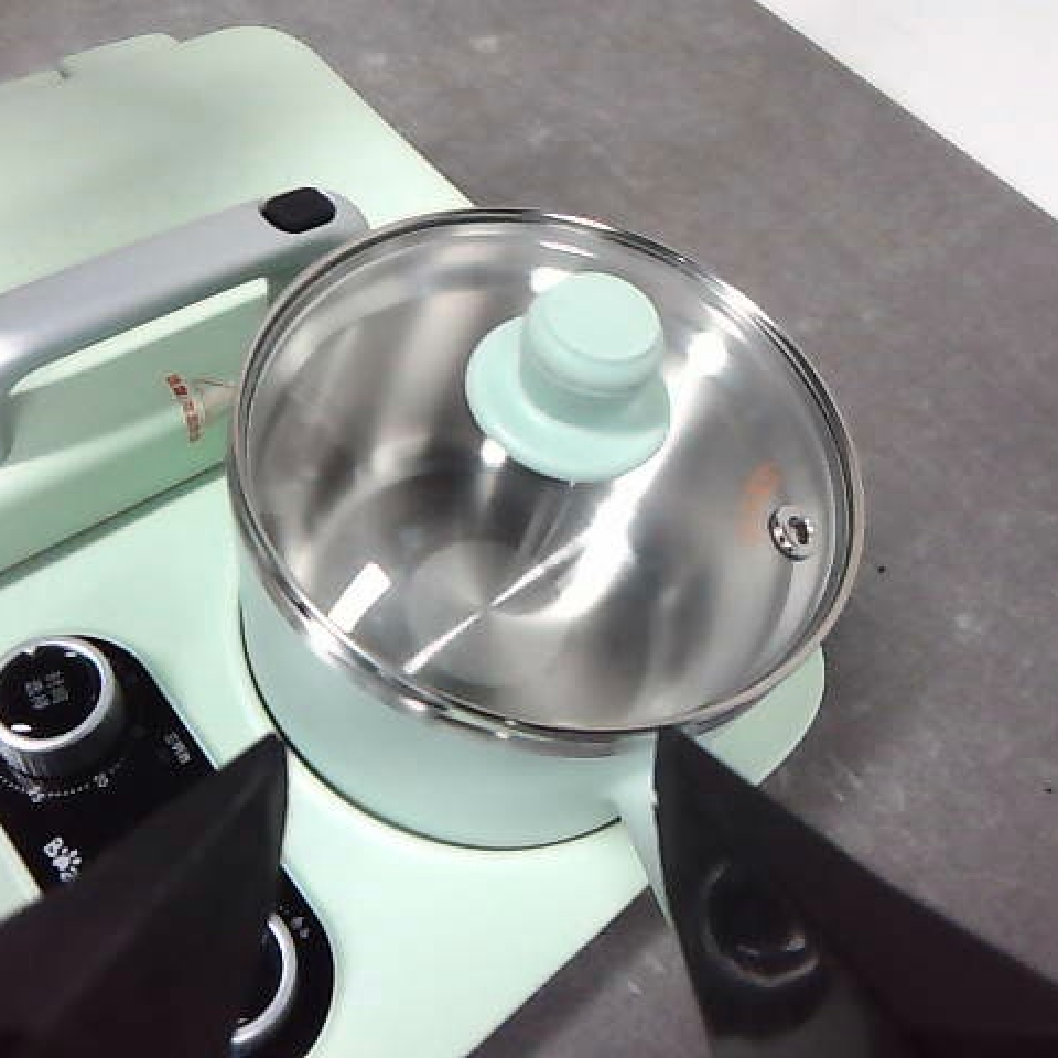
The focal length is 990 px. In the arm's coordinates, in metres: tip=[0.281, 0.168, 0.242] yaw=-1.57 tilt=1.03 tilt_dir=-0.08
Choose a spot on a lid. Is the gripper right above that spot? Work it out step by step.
Lid: at (547, 479)
Going straight down, the gripper lands at: (376, 1033)
Offset right in the picture ≈ 0.028 m
Offset up in the picture ≈ 0.104 m
Picture right, in the arm's axes = (cos(yaw), sin(yaw)) = (cos(-1.57), sin(-1.57)) = (0.001, -1.000)
Picture up, in the arm's axes = (-sin(yaw), cos(yaw)) = (1.000, 0.001)
Move = offset right * picture right + offset up * picture up = 0.028 * (0.001, -1.000) + 0.104 * (1.000, 0.001) = (0.104, -0.028) m
Target = tip + move = (0.281, 0.168) + (0.104, -0.028) = (0.385, 0.140) m
Length of the move = sqrt(0.104^2 + (-0.028)^2) = 0.108 m
Lined up (within 0.02 m)? 0.108 >= 0.02, so no
